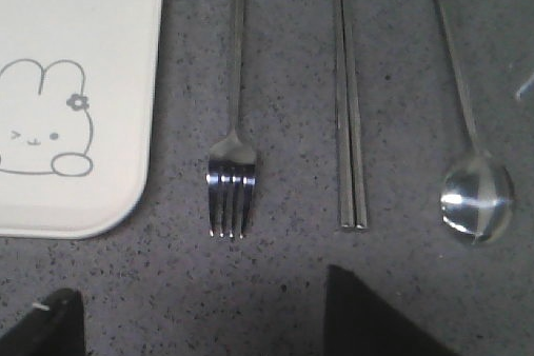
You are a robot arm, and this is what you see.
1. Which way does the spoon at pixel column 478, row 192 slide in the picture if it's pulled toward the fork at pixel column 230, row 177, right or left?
Left.
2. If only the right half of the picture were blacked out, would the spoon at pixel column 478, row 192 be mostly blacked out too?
Yes.
